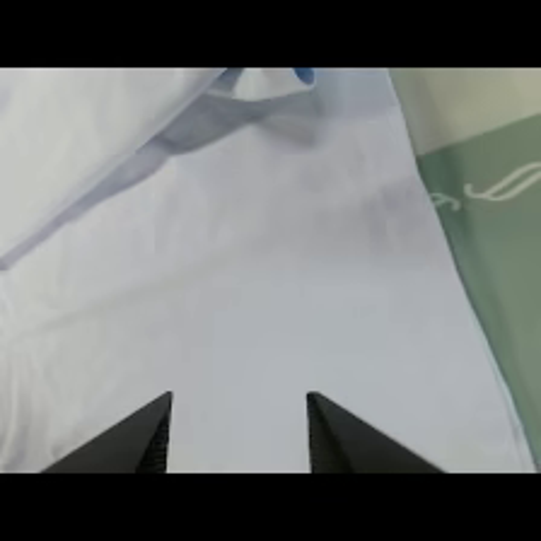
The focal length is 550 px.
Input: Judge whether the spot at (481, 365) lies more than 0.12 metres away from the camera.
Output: Yes
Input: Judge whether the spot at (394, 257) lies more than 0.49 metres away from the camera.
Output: No
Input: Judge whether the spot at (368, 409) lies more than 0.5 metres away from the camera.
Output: No
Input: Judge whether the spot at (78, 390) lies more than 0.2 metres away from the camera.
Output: Yes
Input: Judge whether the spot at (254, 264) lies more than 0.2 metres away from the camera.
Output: Yes
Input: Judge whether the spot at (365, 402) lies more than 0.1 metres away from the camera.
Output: Yes
